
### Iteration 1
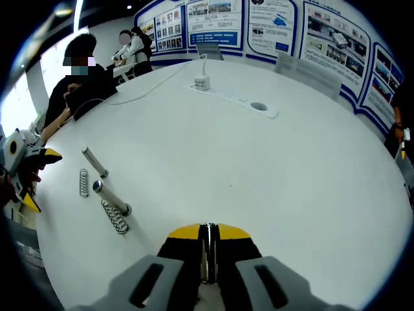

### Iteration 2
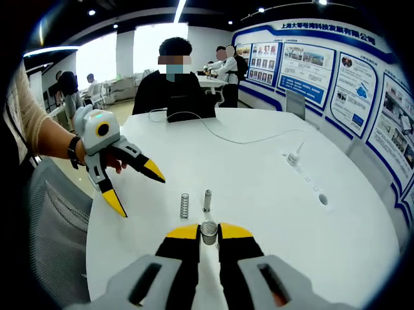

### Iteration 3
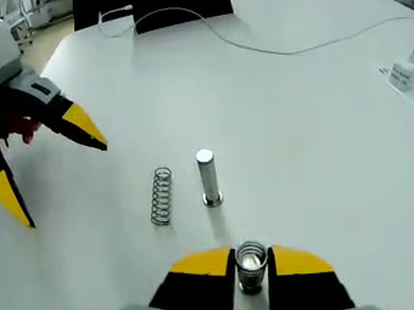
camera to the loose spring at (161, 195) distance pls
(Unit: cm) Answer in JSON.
{"estimate_cm": 22.2}
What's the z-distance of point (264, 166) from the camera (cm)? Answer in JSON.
{"estimate_cm": 23.5}
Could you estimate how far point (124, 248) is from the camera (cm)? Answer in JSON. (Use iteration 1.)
{"estimate_cm": 10.3}
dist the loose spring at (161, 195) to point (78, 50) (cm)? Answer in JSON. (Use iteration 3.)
{"estimate_cm": 43.9}
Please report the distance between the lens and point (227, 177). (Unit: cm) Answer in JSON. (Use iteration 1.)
{"estimate_cm": 16.5}
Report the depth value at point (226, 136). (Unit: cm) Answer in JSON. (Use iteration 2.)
{"estimate_cm": 49.2}
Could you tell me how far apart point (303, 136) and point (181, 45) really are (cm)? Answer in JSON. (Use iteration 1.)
{"estimate_cm": 307.9}
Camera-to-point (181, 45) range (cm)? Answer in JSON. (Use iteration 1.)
{"estimate_cm": 204.3}
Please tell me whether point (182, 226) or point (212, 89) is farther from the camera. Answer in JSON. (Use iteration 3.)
{"estimate": "point (212, 89)"}
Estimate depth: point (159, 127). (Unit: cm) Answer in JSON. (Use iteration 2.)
{"estimate_cm": 51.7}
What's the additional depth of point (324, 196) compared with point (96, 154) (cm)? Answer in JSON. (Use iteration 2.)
{"estimate_cm": 11.1}
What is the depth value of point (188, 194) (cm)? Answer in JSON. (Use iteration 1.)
{"estimate_cm": 15.1}
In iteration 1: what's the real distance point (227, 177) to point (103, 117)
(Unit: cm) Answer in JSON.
{"estimate_cm": 38.0}
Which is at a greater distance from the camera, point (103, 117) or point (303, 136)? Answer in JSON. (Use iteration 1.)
{"estimate": "point (103, 117)"}
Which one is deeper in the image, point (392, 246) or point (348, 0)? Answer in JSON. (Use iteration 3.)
{"estimate": "point (348, 0)"}
